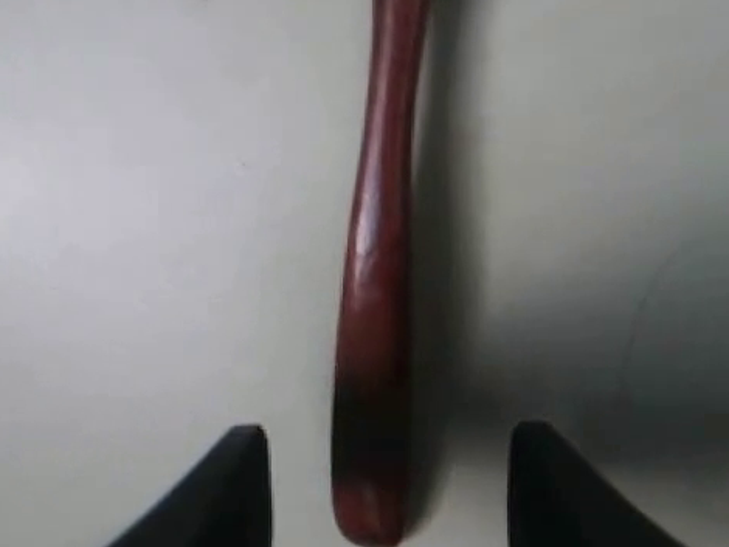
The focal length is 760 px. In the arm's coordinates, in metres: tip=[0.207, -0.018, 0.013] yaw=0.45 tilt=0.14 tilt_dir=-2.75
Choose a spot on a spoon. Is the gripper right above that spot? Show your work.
Spoon: pixel (379, 275)
Where the gripper would land: (397, 447)
Error right in the picture ≈ -0.004 m
Error up in the picture ≈ 0.031 m
Picture right, in the arm's axes = (cos(yaw), sin(yaw)) = (cos(0.45), sin(0.45)) = (0.900, 0.435)
Picture up, in the arm's axes = (-sin(yaw), cos(yaw)) = (-0.435, 0.900)
Move = error right × picture right + error up × picture up = -0.004 × (0.900, 0.435) + 0.031 × (-0.435, 0.900) = (-0.017, 0.026) m
Target = tip + move = (0.207, -0.018) + (-0.017, 0.026) = (0.190, 0.008) m
Length of the move = √((-0.017)² + 0.026²) = 0.031 m
Lined up (within 0.02 m)? 0.031 ≥ 0.02, so no
